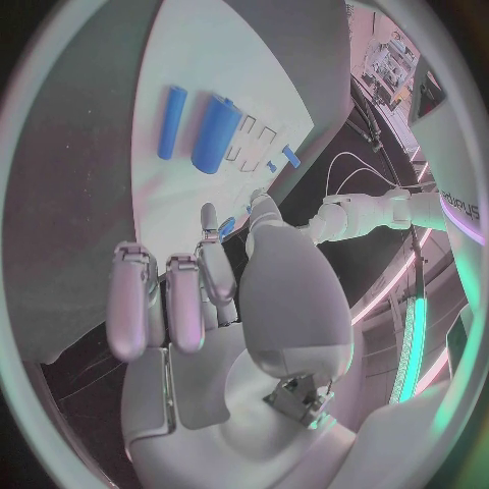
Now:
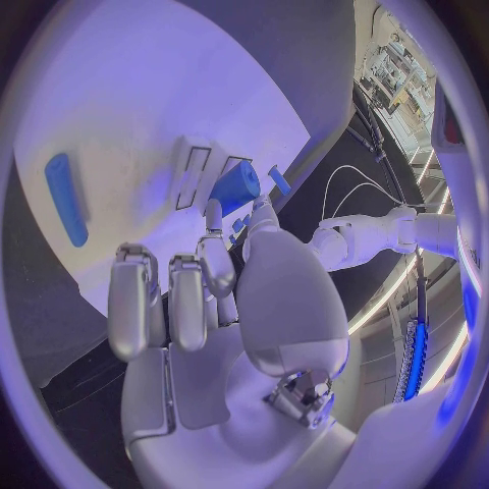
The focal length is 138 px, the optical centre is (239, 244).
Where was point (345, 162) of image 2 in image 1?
[346, 149]
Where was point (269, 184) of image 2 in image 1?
[283, 160]
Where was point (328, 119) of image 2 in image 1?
[329, 111]
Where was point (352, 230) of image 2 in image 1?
[352, 205]
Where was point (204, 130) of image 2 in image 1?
[251, 110]
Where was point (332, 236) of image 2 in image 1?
[334, 209]
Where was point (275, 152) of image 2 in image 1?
[288, 134]
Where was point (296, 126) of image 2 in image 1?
[304, 115]
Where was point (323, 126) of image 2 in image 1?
[325, 117]
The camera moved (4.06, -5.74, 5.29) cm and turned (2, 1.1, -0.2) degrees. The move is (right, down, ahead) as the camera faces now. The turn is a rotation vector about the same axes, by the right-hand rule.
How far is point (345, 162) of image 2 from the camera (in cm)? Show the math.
Same point in image 1: (346, 149)
Lens distortion: too large to triangulate
Depth by eye ≈ 49.6 cm
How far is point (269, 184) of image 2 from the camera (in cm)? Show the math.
Same point in image 1: (283, 160)
Lens distortion: too large to triangulate
Depth by eye ≈ 28.4 cm
